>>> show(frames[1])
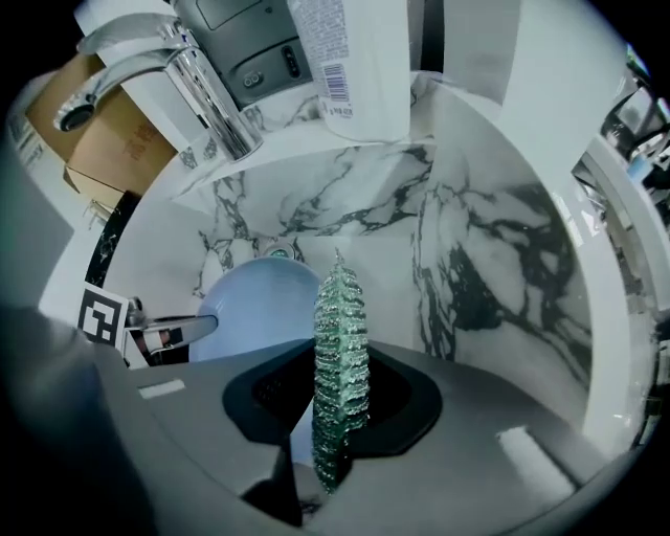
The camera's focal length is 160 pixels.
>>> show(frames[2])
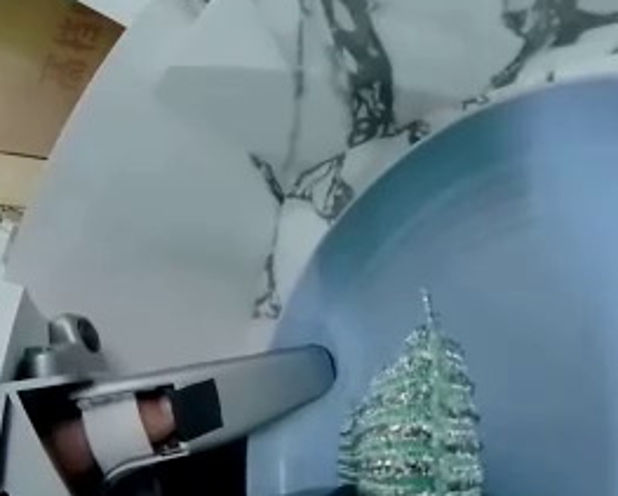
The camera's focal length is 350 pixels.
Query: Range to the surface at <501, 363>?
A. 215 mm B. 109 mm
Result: B. 109 mm
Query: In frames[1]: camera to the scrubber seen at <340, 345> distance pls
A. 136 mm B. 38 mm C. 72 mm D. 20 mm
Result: C. 72 mm
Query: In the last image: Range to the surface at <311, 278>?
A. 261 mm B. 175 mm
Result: B. 175 mm
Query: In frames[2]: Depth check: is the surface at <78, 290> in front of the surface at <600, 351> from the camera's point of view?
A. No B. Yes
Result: A. No
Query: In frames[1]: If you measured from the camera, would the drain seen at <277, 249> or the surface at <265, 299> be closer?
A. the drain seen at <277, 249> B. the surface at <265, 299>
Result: B. the surface at <265, 299>
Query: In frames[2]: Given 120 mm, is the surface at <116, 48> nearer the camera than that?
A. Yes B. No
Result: B. No
